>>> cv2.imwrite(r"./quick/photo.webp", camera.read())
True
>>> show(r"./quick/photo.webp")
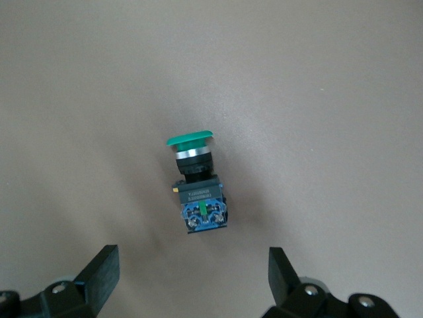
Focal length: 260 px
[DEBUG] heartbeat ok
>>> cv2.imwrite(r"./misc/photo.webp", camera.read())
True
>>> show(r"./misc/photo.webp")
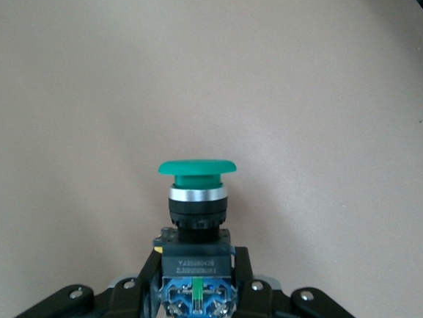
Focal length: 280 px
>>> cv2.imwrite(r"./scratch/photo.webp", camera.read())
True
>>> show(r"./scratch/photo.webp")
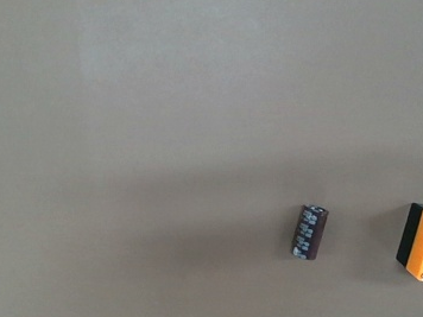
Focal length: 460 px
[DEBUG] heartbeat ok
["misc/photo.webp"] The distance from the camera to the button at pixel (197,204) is 12.8 cm.
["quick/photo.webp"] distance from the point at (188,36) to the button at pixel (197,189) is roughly 13.1 cm
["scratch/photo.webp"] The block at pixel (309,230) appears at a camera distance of 54.6 cm.
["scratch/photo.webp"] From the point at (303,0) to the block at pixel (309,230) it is 26.7 cm.
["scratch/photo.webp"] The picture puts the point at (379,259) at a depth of 57.9 cm.
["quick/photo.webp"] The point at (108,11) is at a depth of 22.1 cm.
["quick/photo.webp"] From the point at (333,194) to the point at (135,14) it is 23.2 cm.
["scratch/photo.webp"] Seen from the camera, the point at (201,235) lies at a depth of 57.1 cm.
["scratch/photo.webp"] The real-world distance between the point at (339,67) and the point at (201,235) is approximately 26.0 cm.
